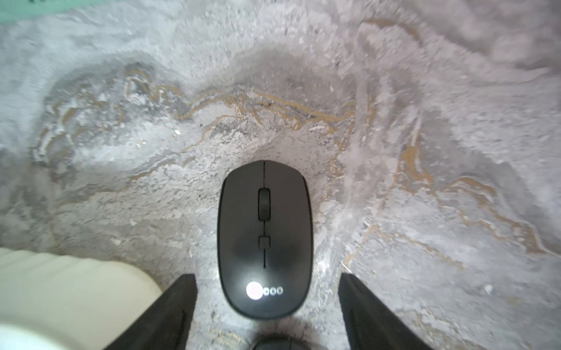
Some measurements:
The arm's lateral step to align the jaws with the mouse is 0.3cm to the left.
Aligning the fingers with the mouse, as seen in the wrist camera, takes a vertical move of 0.6cm up.
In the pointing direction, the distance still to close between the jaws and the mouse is 2.5cm.
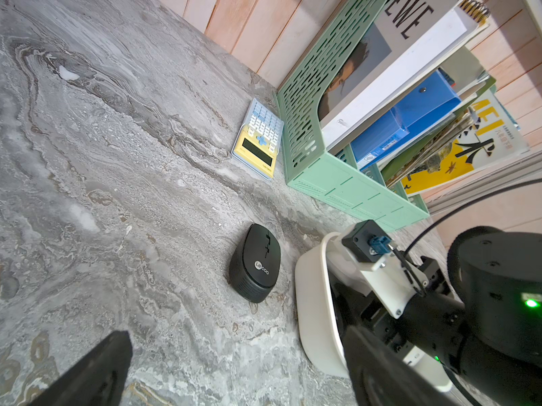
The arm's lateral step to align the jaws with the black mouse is 2.0cm to the right.
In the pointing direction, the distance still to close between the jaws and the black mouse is 14.1cm.
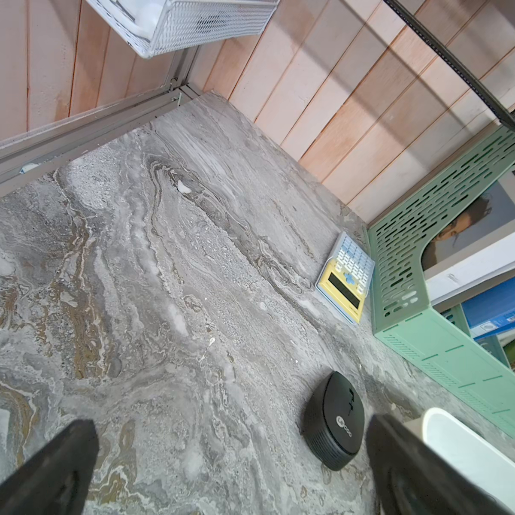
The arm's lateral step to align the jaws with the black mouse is 9.9cm to the right.
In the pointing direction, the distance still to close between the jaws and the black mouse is 12.4cm.
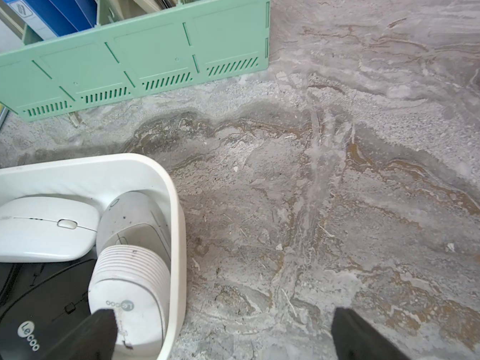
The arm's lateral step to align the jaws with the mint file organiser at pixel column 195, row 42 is 3.4cm to the left.
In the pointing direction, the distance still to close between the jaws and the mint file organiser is 22.2cm.
